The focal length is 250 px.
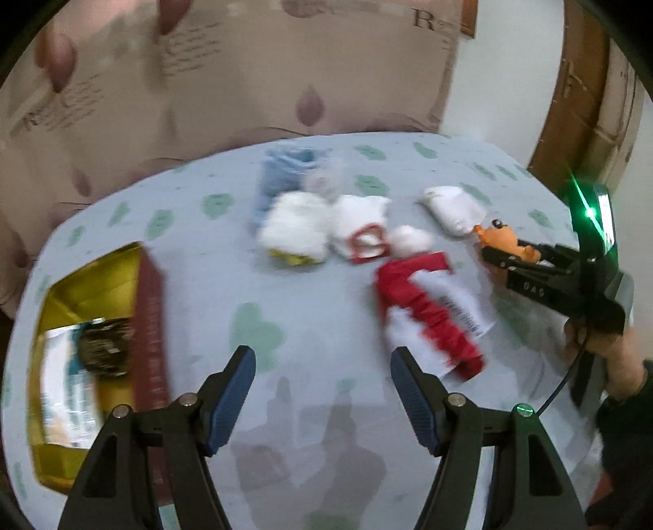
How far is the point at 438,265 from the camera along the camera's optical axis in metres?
0.195

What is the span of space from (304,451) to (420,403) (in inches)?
4.26

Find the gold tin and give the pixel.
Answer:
[88,281]

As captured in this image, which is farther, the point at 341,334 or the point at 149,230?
the point at 149,230

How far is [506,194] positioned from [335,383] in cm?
43.5

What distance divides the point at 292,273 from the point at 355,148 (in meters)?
0.300

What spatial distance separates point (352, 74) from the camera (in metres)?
0.338

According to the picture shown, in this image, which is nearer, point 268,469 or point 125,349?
point 268,469

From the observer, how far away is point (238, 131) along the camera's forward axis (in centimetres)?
37.9

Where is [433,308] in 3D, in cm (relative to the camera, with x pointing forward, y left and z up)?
(17.7, -8.5, -2.1)

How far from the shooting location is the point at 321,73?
0.329 meters

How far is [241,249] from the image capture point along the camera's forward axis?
25.5 centimetres

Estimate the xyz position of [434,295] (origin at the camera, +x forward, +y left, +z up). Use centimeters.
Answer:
(18.1, -8.7, -1.1)

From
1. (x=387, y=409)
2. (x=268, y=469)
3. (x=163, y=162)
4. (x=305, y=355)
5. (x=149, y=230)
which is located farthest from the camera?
(x=163, y=162)

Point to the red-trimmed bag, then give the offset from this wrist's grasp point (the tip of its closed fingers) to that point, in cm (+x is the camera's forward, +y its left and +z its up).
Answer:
[425, 310], offset (4.7, -7.8, 1.3)

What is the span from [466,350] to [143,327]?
0.244 m

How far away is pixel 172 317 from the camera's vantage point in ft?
0.672

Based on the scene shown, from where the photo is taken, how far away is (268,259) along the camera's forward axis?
24.6 cm

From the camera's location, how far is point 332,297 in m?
0.219
